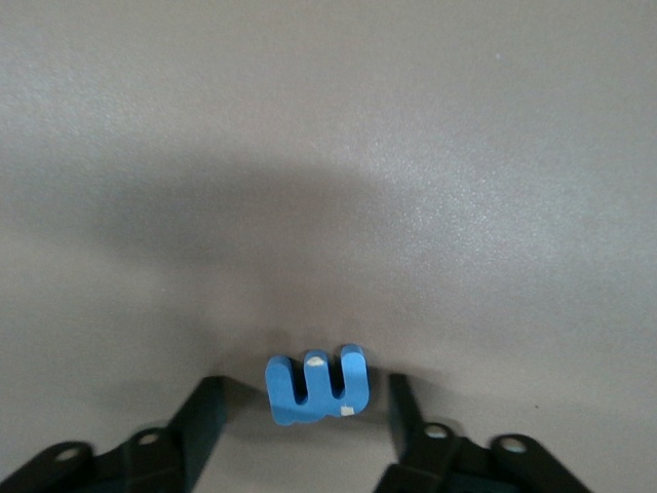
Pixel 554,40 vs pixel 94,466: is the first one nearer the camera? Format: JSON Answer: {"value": false}
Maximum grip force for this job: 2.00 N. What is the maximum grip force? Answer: 2.00 N
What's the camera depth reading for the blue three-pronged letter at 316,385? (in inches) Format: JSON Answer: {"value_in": 5.6}
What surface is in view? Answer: A plain, slightly shiny grey surface
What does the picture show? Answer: A blue three-pronged piece shaped like a letter sits on a plain grey surface between two black gripper fingers.
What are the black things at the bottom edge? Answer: Gripper fingers
